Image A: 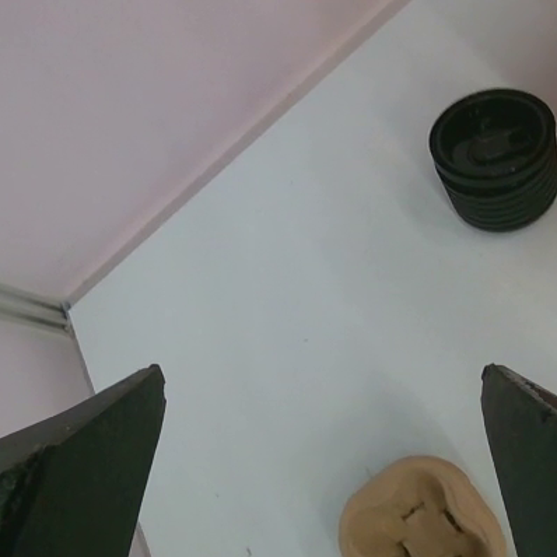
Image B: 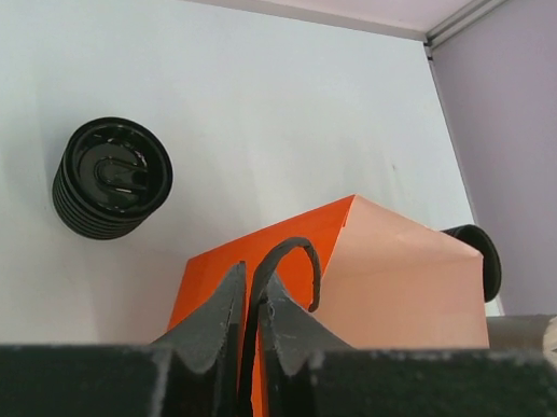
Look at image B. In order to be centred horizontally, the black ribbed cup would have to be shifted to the right.
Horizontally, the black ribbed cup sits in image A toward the right.
